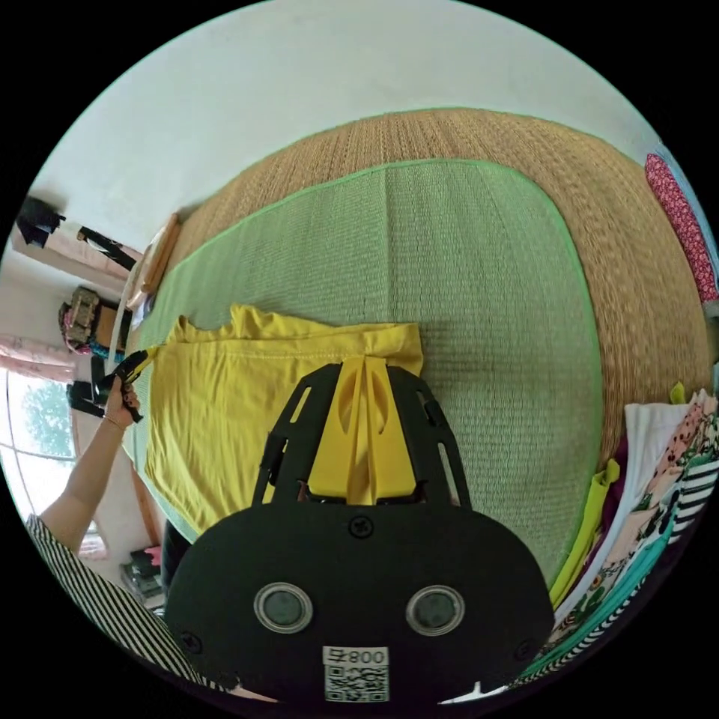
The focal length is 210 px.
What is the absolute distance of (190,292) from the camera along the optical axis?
41.7 centimetres

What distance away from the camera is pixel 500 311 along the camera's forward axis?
18.2 centimetres

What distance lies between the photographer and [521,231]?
17.7 centimetres

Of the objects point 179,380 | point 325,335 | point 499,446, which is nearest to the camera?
point 499,446

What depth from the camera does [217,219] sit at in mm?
433

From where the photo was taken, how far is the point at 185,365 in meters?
0.34

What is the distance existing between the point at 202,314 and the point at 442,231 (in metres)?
0.47

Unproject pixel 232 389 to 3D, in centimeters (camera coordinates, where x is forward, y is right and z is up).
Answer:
(27.3, -19.1, -3.2)

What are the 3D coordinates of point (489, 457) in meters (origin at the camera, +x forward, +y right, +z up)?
(0.169, 0.119, -0.085)

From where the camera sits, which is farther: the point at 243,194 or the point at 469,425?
the point at 243,194

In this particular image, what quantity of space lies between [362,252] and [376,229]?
0.04 m

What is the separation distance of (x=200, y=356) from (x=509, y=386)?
1.528ft

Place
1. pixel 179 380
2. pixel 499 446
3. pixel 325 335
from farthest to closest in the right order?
pixel 179 380 → pixel 325 335 → pixel 499 446

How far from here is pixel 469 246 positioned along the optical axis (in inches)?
7.82

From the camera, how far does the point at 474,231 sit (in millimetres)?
197

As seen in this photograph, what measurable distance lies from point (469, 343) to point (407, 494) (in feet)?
0.56

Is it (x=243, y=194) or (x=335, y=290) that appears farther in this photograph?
(x=243, y=194)

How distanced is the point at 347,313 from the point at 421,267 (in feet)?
0.32

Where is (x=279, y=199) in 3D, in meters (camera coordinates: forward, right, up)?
(0.332, -0.171, 0.339)

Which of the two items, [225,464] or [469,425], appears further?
[225,464]

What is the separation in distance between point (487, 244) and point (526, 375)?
149 millimetres

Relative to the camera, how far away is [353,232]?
9.99 inches

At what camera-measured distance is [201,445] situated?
290 mm
